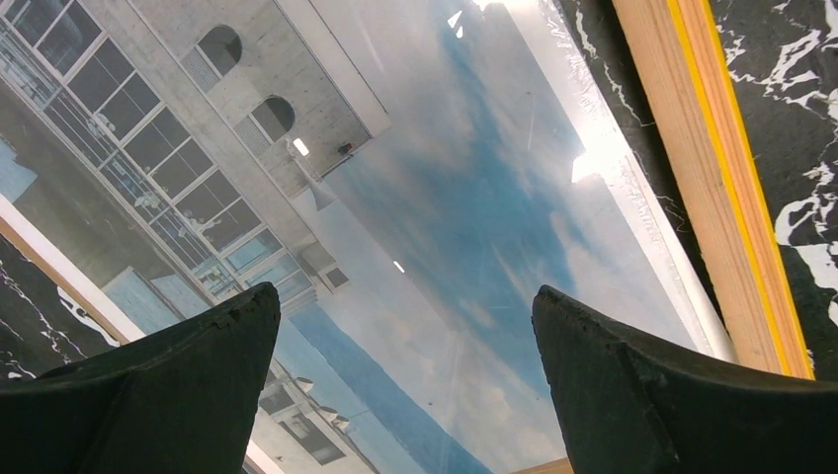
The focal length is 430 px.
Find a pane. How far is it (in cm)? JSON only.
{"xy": [71, 37], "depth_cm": 19.3}
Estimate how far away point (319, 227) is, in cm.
21.1
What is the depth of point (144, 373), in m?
0.07
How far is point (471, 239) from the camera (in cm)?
20.0
